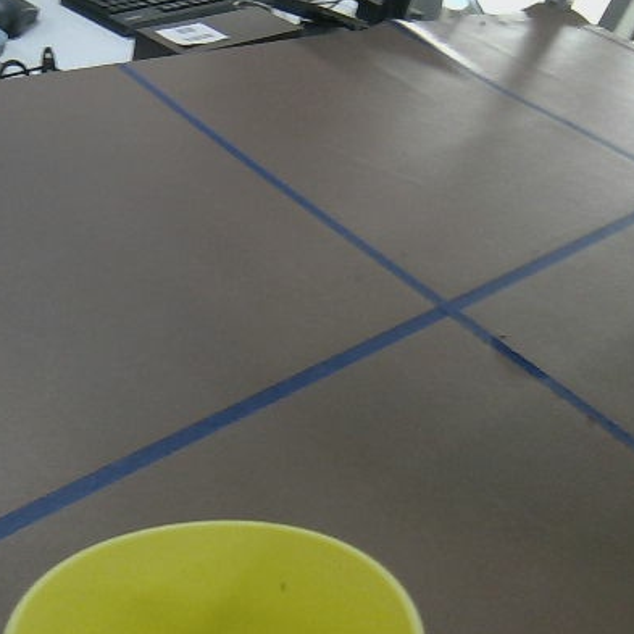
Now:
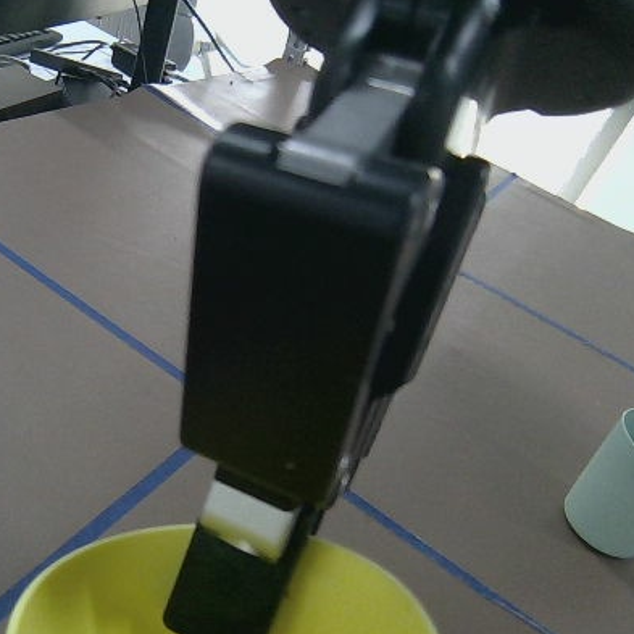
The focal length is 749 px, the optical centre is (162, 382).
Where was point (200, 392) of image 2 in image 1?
moved
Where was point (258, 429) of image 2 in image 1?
moved
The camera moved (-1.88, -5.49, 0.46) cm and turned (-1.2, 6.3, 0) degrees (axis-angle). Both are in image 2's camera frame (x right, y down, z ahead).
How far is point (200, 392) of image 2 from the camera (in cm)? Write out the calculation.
Match in image 1: it moved, so can't triangulate
Depth by eye ≈ 13.4 cm
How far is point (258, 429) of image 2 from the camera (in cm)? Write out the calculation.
Match in image 1: it moved, so can't triangulate
Depth by eye ≈ 13.4 cm
